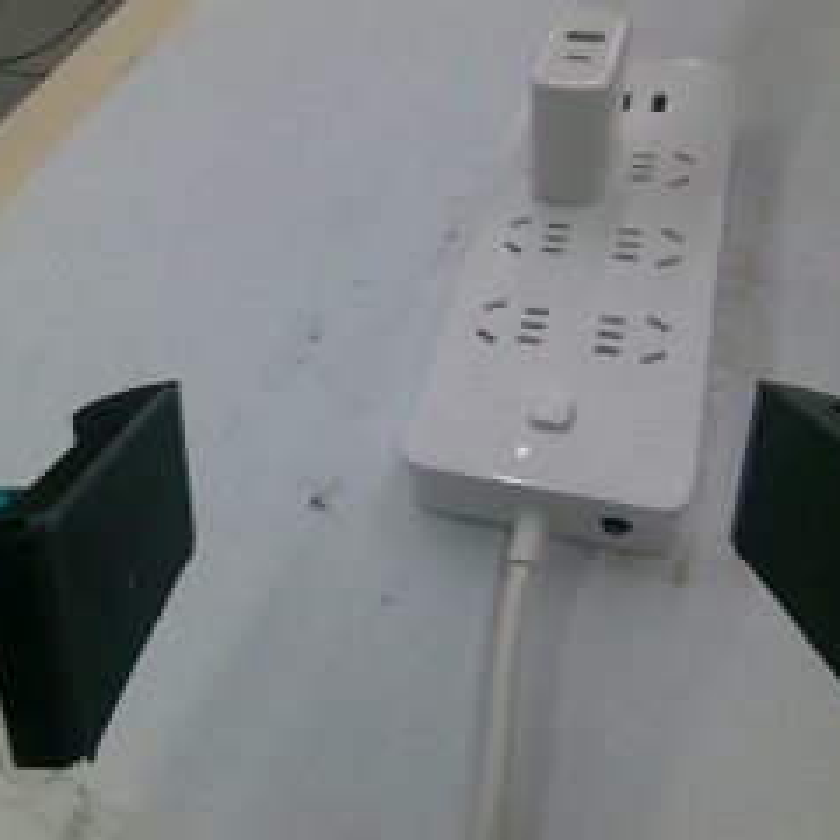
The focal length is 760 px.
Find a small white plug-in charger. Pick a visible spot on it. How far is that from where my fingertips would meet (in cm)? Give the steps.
Where the fingertips would meet: pixel (460, 470), depth ≈ 11.4 cm
Small white plug-in charger: pixel (579, 82), depth ≈ 24.9 cm
Ahead = object depth − fingertip depth = 24.9 − 11.4 = 13.5 cm
Right of the fingertips ≈ 5.1 cm
Down from the fingertips ≈ -11.9 cm
Total distance = √(ahead² + right² + down²) = √(13.5² + 5.1² + (-11.9)²) = 18.7 cm
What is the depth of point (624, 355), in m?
0.242
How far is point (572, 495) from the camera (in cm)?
21.7
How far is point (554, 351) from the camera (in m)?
0.247
